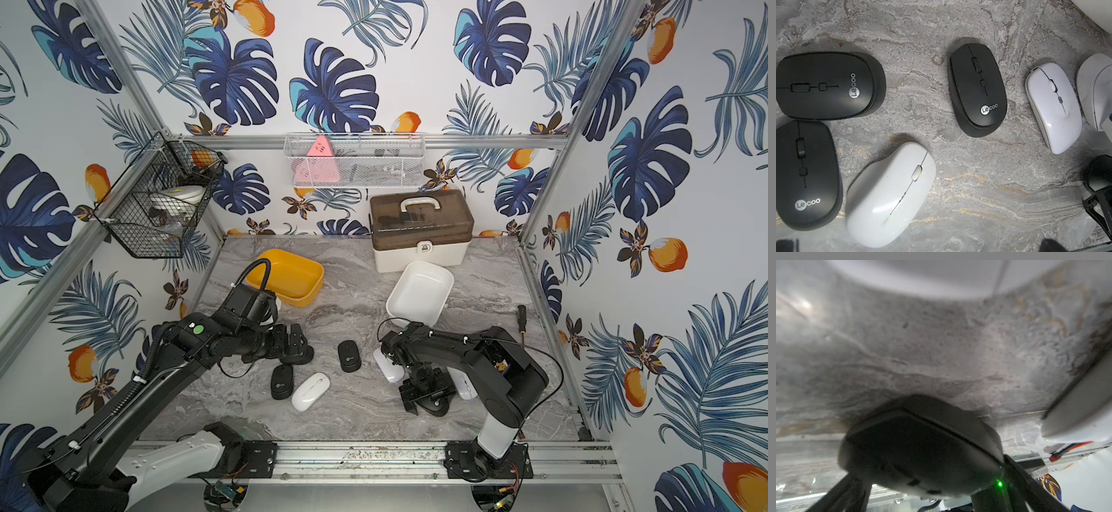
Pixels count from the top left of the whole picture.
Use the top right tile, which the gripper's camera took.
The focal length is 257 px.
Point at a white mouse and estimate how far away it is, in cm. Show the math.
Pixel: (891, 195)
Edges: (863, 171), (915, 216)
Size in pixels = √((915 - 863)² + (216 - 171)²) = 69 px
Real size ≈ 6.8 cm
Distance from the camera = focal length × real size / size in pixels = 257 × 6.8 / 69 = 25.3 cm
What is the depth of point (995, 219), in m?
0.325
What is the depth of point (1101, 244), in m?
0.390
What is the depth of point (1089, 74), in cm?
32.6
